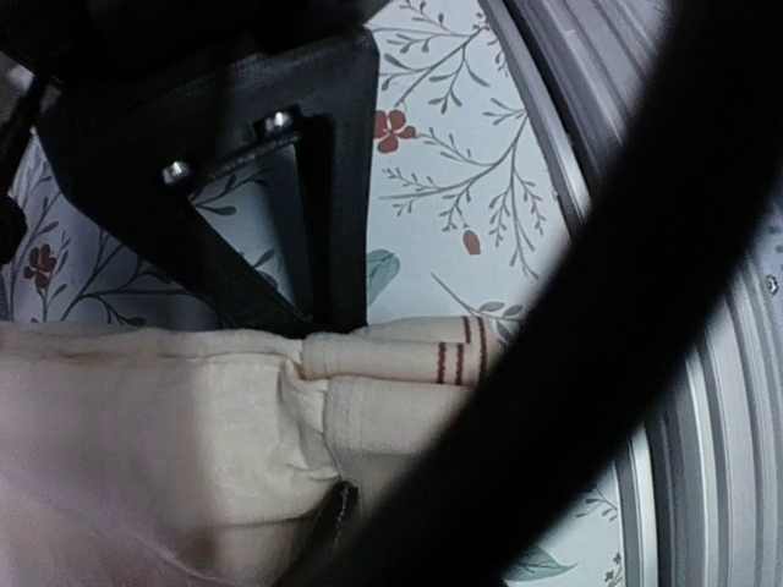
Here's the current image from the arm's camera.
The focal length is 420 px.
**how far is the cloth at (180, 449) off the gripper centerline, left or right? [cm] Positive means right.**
-4.8

